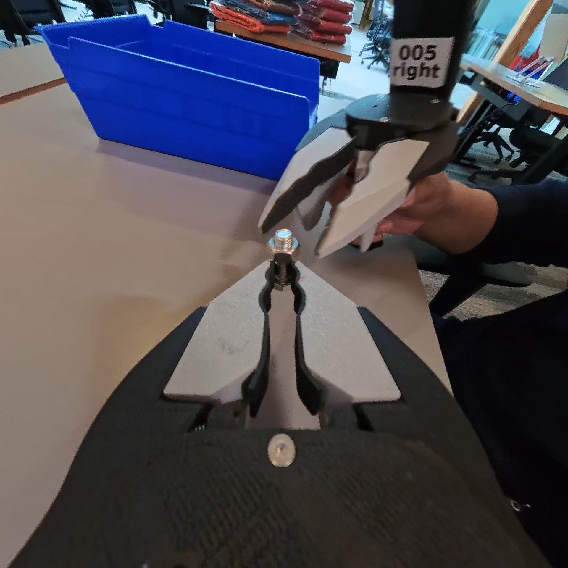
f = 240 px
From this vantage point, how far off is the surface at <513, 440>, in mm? About 228 mm
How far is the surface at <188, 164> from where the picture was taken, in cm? About 32.0 cm
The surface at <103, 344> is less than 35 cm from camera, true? Yes
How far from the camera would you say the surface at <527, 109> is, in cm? About 147.5 cm
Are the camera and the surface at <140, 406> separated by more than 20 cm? No
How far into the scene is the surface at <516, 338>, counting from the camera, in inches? About 10.6 in
